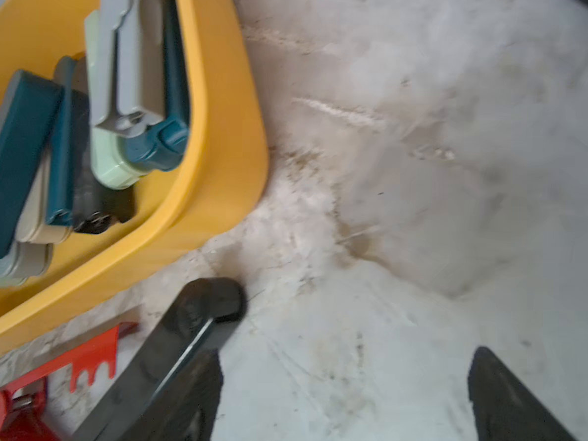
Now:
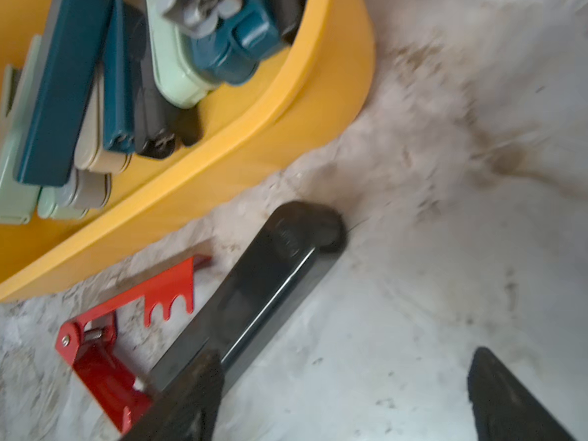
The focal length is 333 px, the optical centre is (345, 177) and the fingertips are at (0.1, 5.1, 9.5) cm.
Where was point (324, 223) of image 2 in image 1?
[222, 298]
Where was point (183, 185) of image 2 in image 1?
[111, 267]
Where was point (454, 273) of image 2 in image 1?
[322, 336]
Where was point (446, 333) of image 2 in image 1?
[316, 387]
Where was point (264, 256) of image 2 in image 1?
[170, 328]
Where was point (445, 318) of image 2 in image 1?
[315, 375]
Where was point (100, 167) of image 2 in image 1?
[41, 239]
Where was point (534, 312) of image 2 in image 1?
[374, 368]
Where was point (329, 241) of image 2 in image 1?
[230, 311]
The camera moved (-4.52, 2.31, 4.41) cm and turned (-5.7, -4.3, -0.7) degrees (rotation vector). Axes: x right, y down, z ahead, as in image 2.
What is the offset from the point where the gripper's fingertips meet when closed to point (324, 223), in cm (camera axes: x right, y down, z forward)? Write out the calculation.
In image 1: (222, 298)
Lens distortion: small
Without the rotation = (222, 298) rotated by (5.7, 4.3, 0.7) degrees = (252, 258)
Shift in x = 252 - 324 = -72 px
Pixels from centre = 252 - 345 = -93 px
Depth = (focal length * move right - pixels from centre * move ahead) / shift = (333 * (-4.52) - (-93) * 4.41) / (-72) = (-1505.16 - (-410.13)) / (-72) = -1095.03 / (-72) = 15.2 cm
Right of the camera ≈ -1.0 cm
Down from the camera ≈ 1.9 cm
Offset = (right, down, depth) - fingertips = (-1.0, 1.9, 15.2) - (0.1, 5.1, 9.5) = (-1.1, -3.2, 5.7) cm
Between the fingers? no
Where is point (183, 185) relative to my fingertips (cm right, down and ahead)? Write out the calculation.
In image 1: (111, 267)
Lens distortion: small, but non-square pixels can throw off triangulation
Depth by eye ≈ 12.2 cm
Right of the camera = (x - centre x) * depth / focal length = (183 - 345) * 12.2 / 333 = -5.9 cm
Down from the camera = (y - centre y) * depth / focal length = (185 - 177) * 12.2 / 333 = 0.3 cm
Offset = (right, down, depth) - fingertips = (-5.9, 0.3, 12.2) - (0.1, 5.1, 9.5) = (-6.0, -4.8, 2.7) cm
Between the fingers? no
